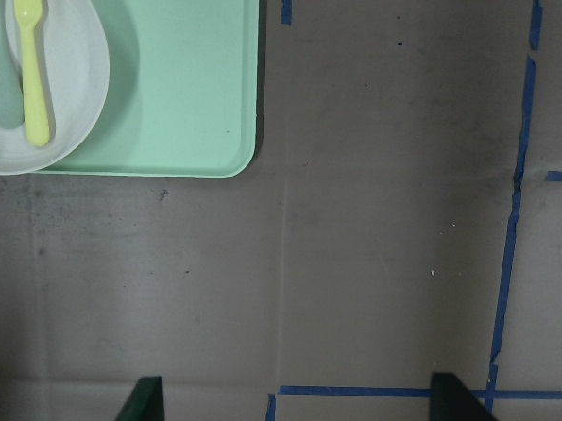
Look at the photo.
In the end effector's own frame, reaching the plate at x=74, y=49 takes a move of 7.4 in to the left, 7.7 in up and 10.8 in forward.
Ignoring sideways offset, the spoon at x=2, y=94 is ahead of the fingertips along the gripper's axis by 10.9 in.
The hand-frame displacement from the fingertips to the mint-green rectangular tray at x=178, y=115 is 3.6 in to the left, 5.3 in up and 11.0 in forward.
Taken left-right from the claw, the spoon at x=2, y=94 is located 10.3 in to the left.
